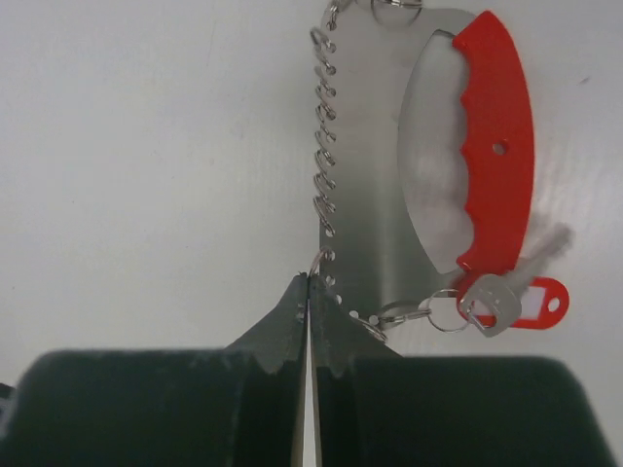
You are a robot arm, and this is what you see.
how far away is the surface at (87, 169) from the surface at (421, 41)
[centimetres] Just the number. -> 22.1
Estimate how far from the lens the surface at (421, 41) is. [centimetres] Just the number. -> 17.1
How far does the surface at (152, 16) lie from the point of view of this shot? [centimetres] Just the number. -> 21.5
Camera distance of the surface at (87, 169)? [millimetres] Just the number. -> 252
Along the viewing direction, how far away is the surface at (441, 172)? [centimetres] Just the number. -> 18.4
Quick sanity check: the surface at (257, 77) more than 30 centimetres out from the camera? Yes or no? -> no
